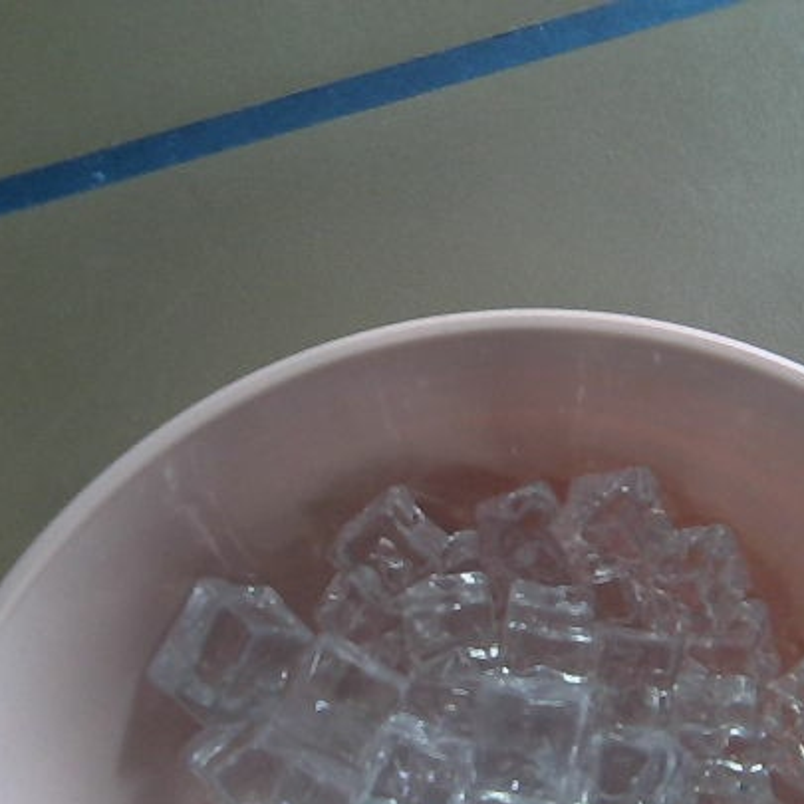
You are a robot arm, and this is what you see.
The physical width of the ice located at <233, 644> comes out to 1 inch.
The straight-line distance between the ice located at <233, 644> and the bowl located at <48, 803> is 2 inches.
